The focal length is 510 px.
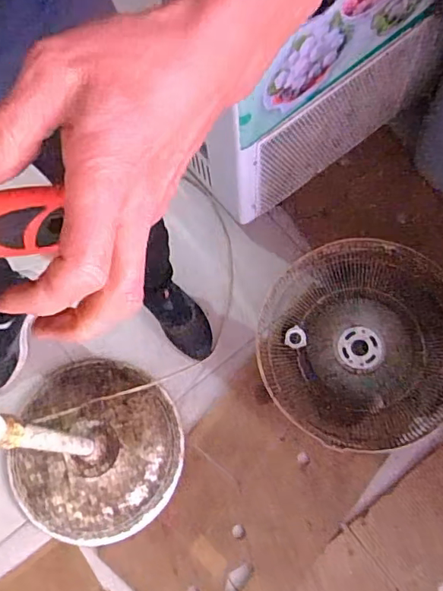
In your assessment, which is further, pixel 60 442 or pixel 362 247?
pixel 362 247

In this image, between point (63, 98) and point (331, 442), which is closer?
point (63, 98)

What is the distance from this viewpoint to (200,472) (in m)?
1.081

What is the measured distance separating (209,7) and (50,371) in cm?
104.1

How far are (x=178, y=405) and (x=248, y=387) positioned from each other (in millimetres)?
159

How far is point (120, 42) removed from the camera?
22.9 centimetres

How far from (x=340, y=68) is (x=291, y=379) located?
23.90 inches

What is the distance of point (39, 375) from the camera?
3.784 ft

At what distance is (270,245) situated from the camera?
49.15 inches

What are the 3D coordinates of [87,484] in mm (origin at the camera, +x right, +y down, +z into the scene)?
(-273, 387, 1043)

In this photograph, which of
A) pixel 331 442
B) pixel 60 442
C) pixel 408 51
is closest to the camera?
pixel 60 442

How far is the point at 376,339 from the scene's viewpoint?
3.595 ft

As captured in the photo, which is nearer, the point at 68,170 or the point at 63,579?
the point at 68,170

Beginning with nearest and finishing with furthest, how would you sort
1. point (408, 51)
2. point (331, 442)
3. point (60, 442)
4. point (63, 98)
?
point (63, 98) < point (60, 442) < point (331, 442) < point (408, 51)

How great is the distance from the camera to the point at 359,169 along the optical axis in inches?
47.60

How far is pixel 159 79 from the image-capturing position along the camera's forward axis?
0.235m

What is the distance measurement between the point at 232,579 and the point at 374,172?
0.927 meters

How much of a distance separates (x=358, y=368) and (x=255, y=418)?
0.246 meters

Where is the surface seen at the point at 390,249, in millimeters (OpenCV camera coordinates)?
(371, -101, 1121)

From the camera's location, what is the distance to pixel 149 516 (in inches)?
40.97

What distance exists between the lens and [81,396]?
111.4 cm

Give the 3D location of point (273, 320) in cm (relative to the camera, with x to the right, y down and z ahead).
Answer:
(11.7, 5.7, 113.4)

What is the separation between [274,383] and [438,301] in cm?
38.5
